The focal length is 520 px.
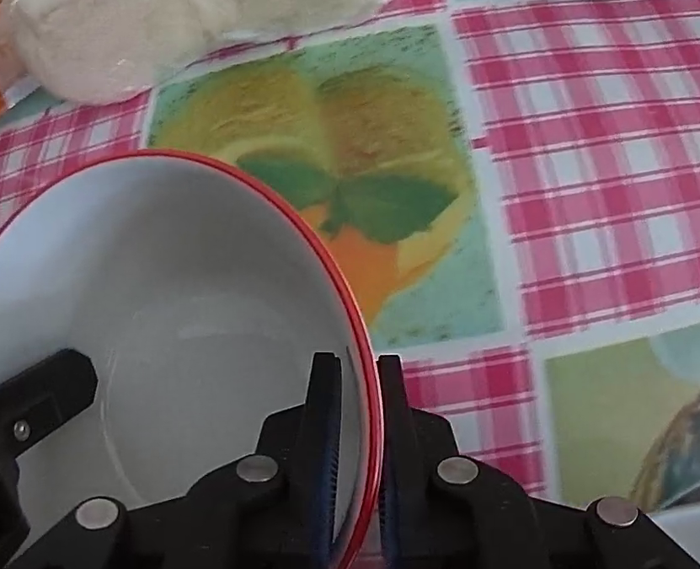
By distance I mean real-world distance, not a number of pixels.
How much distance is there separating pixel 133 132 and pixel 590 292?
6.70 inches

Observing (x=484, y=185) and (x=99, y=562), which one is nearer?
(x=99, y=562)

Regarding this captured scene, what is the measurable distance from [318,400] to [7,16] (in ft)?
0.728

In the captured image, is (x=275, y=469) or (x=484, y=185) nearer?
(x=275, y=469)

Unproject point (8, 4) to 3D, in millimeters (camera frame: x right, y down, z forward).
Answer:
(-161, -126, 176)

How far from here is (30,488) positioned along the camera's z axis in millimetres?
119

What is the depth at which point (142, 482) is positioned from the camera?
148 millimetres

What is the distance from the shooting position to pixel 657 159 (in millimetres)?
139

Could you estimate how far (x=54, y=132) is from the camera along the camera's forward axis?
195 mm

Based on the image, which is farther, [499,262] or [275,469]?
[499,262]

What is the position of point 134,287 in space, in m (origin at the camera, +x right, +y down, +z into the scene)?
(-0.063, 0.002, 0.144)

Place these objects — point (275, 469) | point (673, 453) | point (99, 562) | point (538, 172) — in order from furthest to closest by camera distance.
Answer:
1. point (538, 172)
2. point (673, 453)
3. point (275, 469)
4. point (99, 562)

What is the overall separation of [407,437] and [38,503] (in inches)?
4.32

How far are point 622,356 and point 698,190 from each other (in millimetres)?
59

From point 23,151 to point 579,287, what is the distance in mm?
230

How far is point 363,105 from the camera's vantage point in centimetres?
16.4

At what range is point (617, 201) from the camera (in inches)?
5.48

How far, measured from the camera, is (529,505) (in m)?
0.070

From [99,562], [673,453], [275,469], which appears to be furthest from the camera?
[673,453]

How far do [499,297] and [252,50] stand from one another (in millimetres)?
127

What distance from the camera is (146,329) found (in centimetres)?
15.1

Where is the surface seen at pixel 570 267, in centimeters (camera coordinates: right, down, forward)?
(6.3, -0.4, 13.8)

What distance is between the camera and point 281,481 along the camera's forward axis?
3.07 inches
